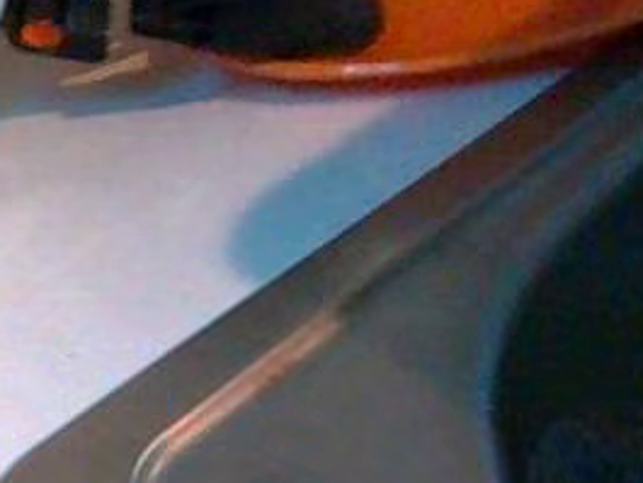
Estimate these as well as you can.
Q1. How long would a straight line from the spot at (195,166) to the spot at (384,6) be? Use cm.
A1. 7.4 centimetres.

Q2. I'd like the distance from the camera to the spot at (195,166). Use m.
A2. 0.251 metres.

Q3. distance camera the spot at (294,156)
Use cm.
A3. 24.8 centimetres.

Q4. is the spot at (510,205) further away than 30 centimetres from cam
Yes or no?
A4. No.

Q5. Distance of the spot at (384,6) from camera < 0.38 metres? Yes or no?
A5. Yes.

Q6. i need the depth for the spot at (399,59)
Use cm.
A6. 26.4 centimetres.

